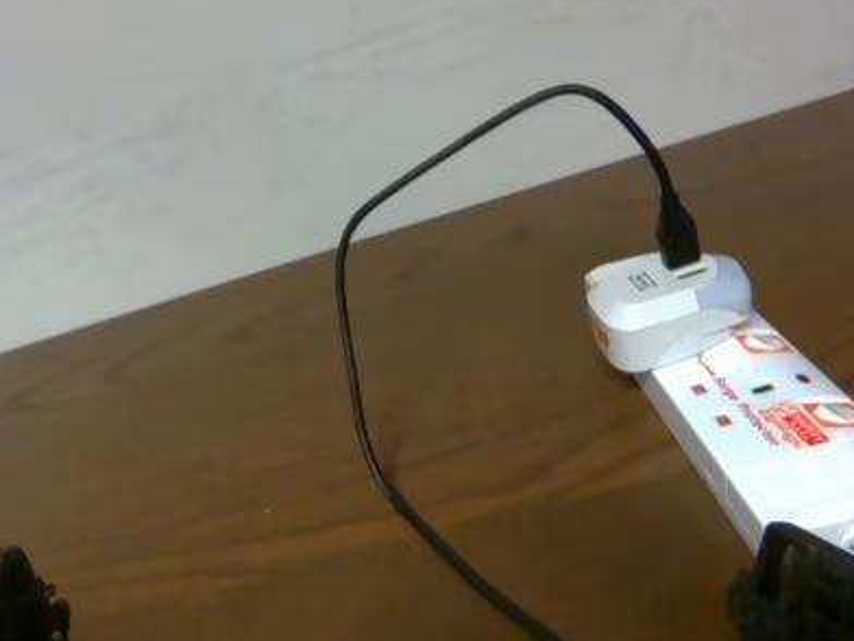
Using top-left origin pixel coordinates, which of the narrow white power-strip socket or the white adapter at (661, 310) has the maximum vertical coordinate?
the narrow white power-strip socket
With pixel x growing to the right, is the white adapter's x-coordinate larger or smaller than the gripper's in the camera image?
larger
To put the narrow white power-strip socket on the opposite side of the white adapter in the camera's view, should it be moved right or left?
left
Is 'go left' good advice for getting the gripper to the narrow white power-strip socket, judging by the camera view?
no
